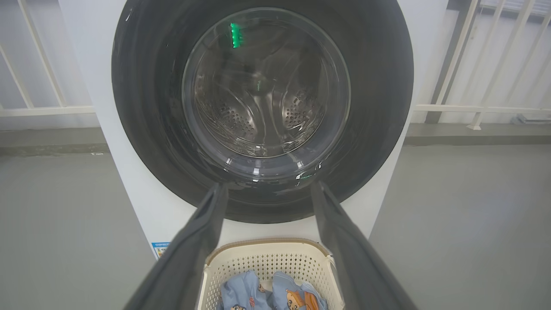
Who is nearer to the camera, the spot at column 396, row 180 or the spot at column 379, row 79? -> spot at column 379, row 79
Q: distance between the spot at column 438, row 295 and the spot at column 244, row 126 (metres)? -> 0.649
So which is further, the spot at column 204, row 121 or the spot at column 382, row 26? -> spot at column 204, row 121
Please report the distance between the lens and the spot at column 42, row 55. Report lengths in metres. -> 0.928
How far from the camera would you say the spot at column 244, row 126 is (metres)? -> 0.436
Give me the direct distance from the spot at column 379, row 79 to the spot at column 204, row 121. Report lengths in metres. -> 0.312
